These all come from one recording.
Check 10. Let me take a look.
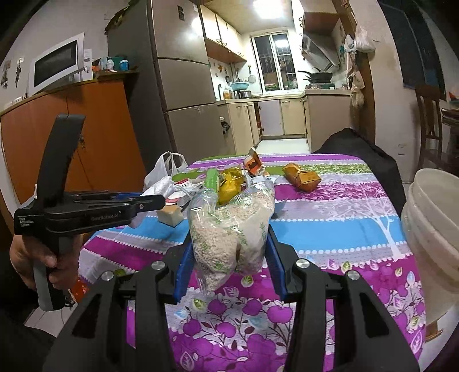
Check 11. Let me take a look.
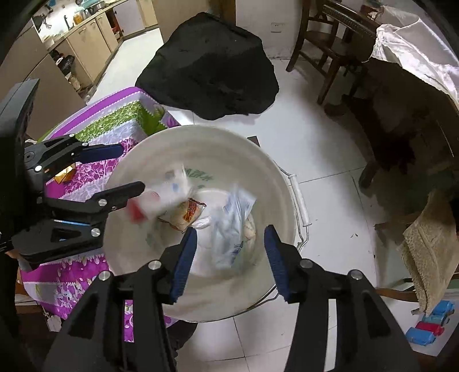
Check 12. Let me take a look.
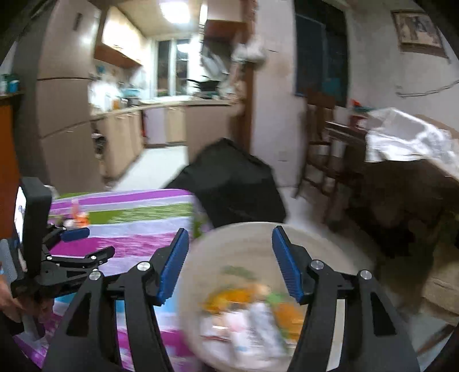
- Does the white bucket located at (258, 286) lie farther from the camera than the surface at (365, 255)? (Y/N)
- N.
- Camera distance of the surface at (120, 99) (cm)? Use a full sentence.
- The image puts the surface at (120, 99) at a depth of 224.5 centimeters.
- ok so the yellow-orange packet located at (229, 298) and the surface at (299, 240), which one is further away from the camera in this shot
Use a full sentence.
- Between the yellow-orange packet located at (229, 298) and the surface at (299, 240), the one lying at greater depth is the yellow-orange packet located at (229, 298).
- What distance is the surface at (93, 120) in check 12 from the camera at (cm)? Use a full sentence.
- The surface at (93, 120) in check 12 appears at a camera distance of 122.4 centimeters.
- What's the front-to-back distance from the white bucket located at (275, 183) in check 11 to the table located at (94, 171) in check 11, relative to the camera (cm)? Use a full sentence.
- Relative to the white bucket located at (275, 183) in check 11, the table located at (94, 171) in check 11 is further back by 6.1 centimeters.
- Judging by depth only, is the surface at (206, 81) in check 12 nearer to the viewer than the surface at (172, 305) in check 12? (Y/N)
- N.
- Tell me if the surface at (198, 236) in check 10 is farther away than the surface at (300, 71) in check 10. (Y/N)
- N.
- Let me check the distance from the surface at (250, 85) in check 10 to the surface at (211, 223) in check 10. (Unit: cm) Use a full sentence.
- In the real scene, the surface at (250, 85) in check 10 and the surface at (211, 223) in check 10 are separated by 365.2 centimeters, point to point.
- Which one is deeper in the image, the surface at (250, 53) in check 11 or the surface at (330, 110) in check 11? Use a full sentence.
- Seen from the camera, of the surface at (330, 110) in check 11 and the surface at (250, 53) in check 11 the further one is the surface at (330, 110) in check 11.
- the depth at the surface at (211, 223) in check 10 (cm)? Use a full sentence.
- The camera sees the surface at (211, 223) in check 10 at a depth of 10.0 centimeters.
